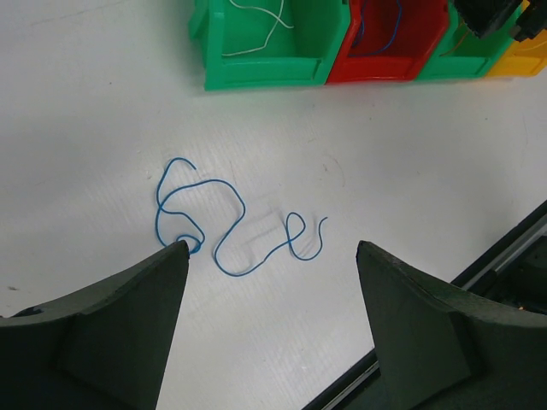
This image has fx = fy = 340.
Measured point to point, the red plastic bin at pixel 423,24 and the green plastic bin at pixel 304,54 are 130 mm apart.
